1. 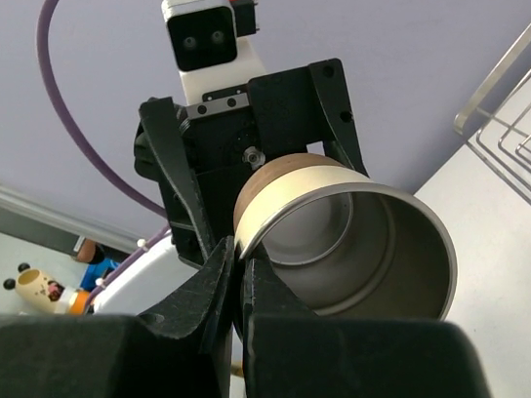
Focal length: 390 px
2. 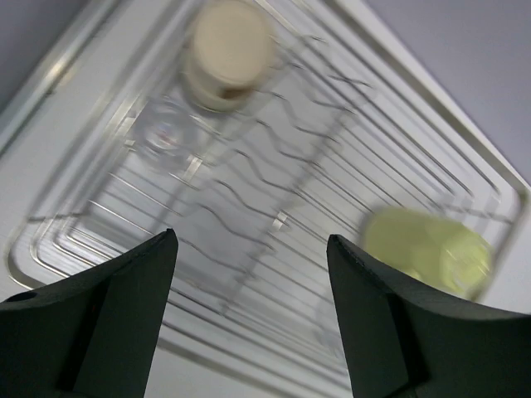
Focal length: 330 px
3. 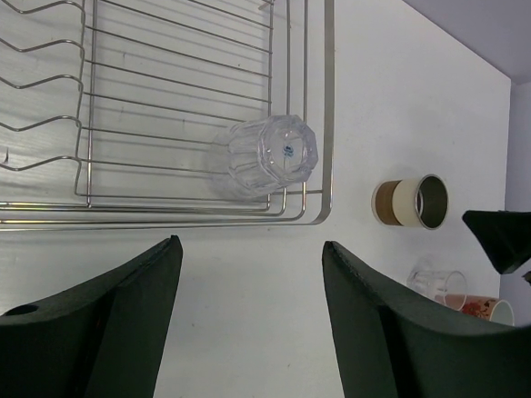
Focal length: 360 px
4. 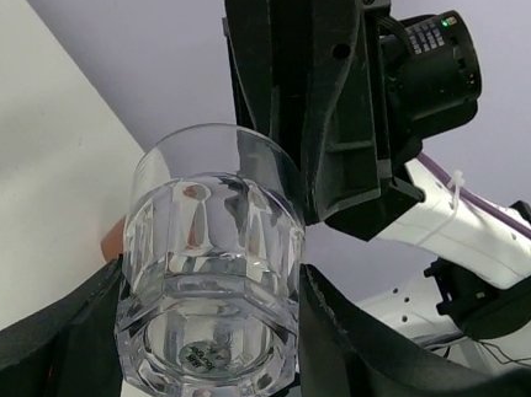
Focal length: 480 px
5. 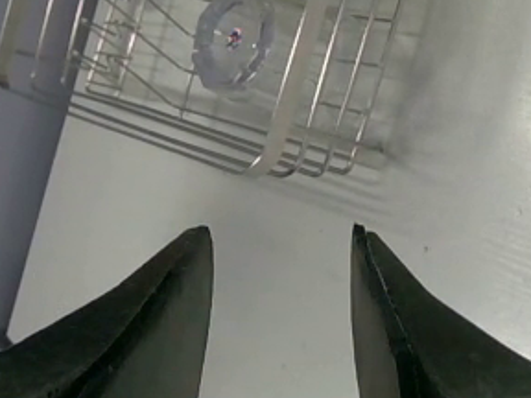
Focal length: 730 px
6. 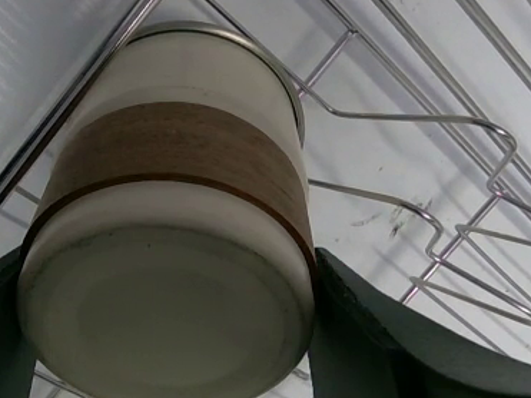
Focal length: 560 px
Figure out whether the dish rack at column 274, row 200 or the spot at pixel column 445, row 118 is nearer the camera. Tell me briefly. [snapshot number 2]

The dish rack at column 274, row 200, I think.

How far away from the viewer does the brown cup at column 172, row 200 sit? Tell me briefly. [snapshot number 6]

0.106 meters or so.

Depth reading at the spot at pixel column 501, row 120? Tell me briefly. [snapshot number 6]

I'd say 0.281 meters.

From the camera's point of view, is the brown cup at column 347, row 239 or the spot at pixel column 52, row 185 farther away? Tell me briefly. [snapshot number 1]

The spot at pixel column 52, row 185 is deeper.

